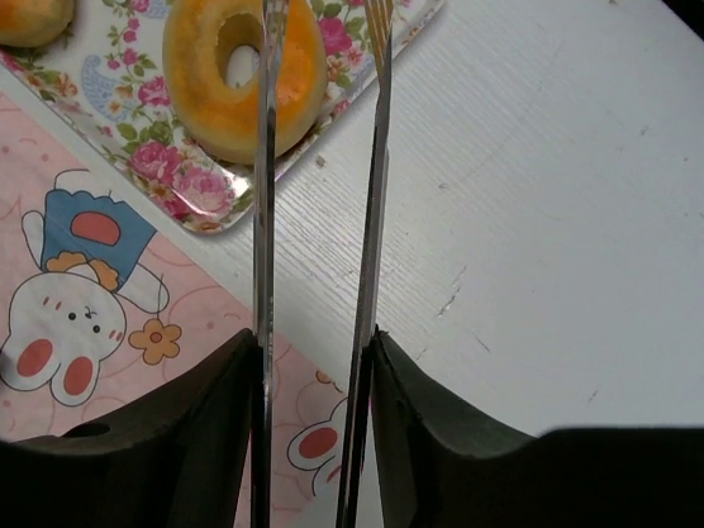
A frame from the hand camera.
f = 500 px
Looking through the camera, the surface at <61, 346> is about 26.8 cm away.
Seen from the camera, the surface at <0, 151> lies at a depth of 27.2 cm.
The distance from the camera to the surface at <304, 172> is 29.0 cm.
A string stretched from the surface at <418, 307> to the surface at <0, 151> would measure 25.3 cm.
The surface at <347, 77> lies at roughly 29.1 cm from the camera.
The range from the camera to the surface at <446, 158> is 29.9 cm.
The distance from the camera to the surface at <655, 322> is 30.8 cm.
